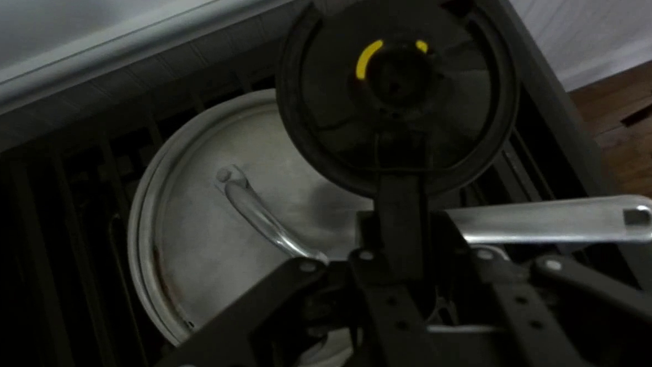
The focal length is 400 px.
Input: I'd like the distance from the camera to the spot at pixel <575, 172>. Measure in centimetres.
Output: 36.9 cm
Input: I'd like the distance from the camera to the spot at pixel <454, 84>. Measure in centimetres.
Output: 16.5 cm
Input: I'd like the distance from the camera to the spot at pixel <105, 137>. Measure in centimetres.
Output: 41.4 cm
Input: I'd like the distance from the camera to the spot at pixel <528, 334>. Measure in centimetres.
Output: 8.3 cm
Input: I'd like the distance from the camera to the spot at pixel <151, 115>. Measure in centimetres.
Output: 41.5 cm
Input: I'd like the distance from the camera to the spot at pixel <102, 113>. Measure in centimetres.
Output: 42.4 cm
